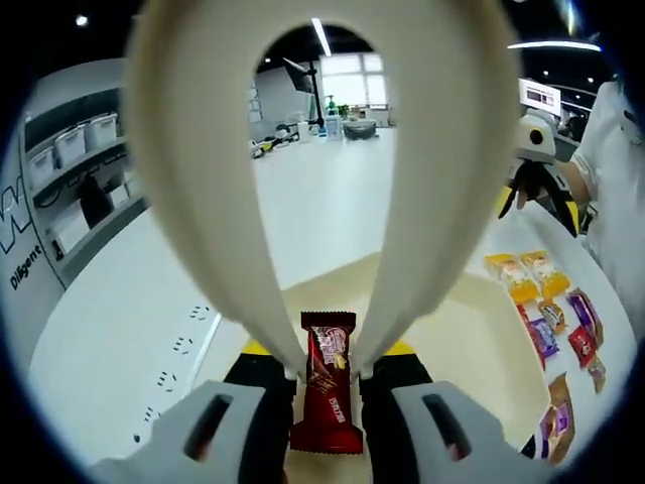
Distance of point (355,189) from the lens in m? Return JSON.
=> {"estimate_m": 0.404}
How distant is point (144,221) from point (307,190) in m? Return JSON.
=> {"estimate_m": 0.509}
Which is closer to where the photo was taken from, point (392,369) or point (144,221)? Return JSON.
=> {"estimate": "point (392,369)"}
how far behind point (319,332), depth-wise, is point (347,245) in m? Return JSON.
=> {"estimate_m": 0.137}
